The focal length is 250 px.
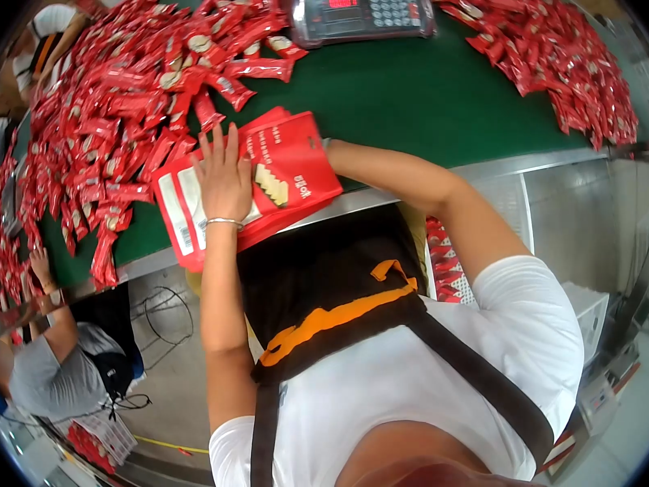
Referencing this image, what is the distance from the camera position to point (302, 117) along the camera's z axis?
333mm

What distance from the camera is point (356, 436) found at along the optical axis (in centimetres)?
16.0

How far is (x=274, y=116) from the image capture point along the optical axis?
399 millimetres

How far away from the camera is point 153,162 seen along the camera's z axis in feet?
1.340

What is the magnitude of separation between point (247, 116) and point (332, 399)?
0.472m

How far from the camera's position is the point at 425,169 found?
12.68 inches

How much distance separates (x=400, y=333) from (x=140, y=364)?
105.9 centimetres

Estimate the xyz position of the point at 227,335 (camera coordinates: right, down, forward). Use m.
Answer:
(-0.147, 0.140, 0.340)

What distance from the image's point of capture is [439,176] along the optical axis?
315 millimetres

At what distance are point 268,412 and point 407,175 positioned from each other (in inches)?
13.64

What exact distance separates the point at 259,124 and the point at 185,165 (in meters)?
0.158

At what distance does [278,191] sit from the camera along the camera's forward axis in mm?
376

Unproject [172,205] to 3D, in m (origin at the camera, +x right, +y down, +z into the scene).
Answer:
(-0.292, -0.073, 0.412)

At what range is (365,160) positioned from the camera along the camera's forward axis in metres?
0.343

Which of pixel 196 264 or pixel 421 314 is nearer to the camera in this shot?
pixel 421 314

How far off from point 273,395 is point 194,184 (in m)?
0.376

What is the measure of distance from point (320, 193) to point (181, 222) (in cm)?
27.0

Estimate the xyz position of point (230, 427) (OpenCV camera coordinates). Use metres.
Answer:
(-0.114, 0.222, 0.225)

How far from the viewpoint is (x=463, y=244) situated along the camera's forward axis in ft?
0.894
